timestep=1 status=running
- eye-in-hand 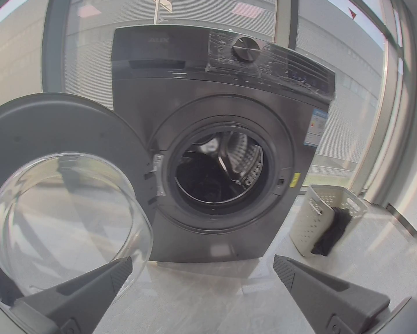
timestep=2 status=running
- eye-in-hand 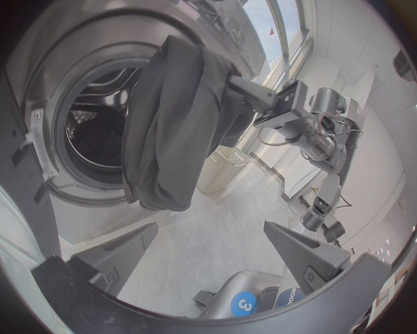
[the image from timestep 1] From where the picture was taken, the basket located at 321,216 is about 606 millimeters away.
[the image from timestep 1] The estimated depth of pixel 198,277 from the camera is 564 millimeters.
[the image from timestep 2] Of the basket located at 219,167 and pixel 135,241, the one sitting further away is the basket located at 219,167.
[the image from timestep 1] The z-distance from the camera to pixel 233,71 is 303 millimeters.
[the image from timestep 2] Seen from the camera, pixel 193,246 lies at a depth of 523 millimeters.
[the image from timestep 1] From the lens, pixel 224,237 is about 546 millimeters away.
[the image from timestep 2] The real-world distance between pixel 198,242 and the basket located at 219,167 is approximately 467 millimeters.
